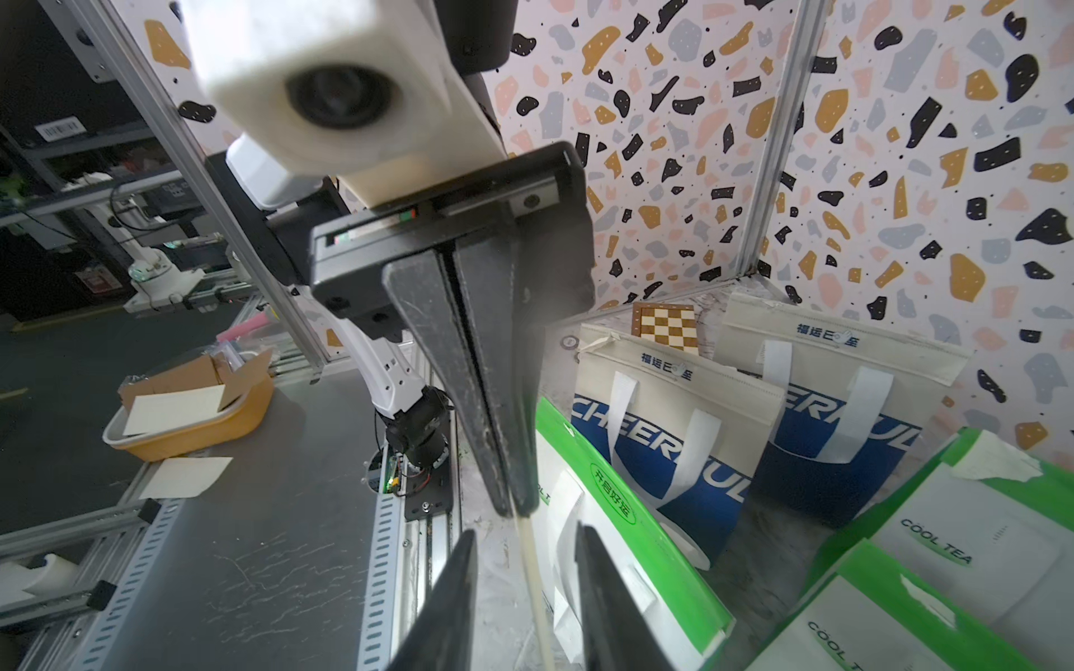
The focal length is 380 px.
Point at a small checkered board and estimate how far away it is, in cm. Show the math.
Position in the image: (665, 322)
Opposite edges: (632, 326), (696, 329)
Size in pixels = sqrt((696 - 632)**2 + (329 - 326)**2) = 64 px
Real size ~ 12.0 cm
Distance = focal length * real size / size in pixels = 380 * 12.0 / 64 = 71.2 cm
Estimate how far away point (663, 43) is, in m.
0.629
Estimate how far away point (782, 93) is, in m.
0.691
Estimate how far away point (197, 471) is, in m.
0.663
